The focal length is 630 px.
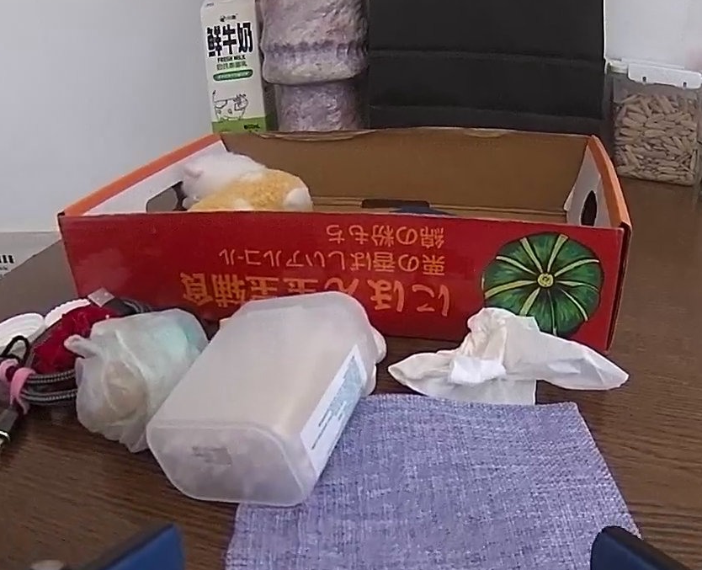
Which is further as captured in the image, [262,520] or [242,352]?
[242,352]

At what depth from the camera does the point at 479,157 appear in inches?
19.92

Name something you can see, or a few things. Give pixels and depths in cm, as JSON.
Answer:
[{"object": "jar", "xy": [261, 397], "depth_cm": 21.7}, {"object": "pouch", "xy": [431, 502], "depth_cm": 21.1}, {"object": "box", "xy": [347, 269], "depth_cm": 32.6}]

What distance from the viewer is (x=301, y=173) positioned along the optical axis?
0.56m

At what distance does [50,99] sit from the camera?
1010 mm

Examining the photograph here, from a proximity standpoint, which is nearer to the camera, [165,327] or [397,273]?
[165,327]

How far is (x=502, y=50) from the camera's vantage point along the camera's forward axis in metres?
0.62

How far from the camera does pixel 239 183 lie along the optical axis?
0.43 meters

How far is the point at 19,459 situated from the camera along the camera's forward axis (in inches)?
10.44

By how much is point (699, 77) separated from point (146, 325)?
1.898 feet

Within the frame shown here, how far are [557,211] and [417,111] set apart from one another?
0.788ft

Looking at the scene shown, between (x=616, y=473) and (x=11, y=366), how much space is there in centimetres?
30.4

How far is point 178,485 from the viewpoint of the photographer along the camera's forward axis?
0.745ft

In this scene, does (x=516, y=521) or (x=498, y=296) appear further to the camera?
(x=498, y=296)

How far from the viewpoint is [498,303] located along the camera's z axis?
1.019ft

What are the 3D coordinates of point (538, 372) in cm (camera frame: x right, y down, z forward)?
(8.4, 3.8, 27.1)

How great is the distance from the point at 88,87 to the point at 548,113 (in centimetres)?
75.4

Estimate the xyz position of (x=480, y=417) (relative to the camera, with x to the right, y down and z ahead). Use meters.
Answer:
(0.054, 0.055, 0.253)
